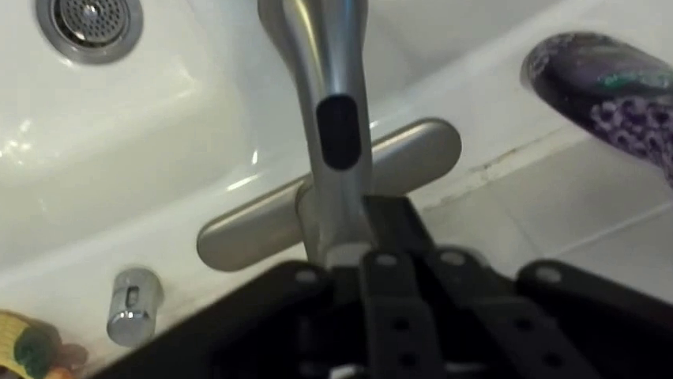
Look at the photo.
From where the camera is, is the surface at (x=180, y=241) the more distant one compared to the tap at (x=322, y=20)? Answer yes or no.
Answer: yes
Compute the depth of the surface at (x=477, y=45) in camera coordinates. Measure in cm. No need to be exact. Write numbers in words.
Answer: fifty centimetres
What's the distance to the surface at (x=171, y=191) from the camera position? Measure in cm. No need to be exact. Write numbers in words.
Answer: fifty-five centimetres
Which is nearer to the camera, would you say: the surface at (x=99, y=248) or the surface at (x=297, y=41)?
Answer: the surface at (x=297, y=41)
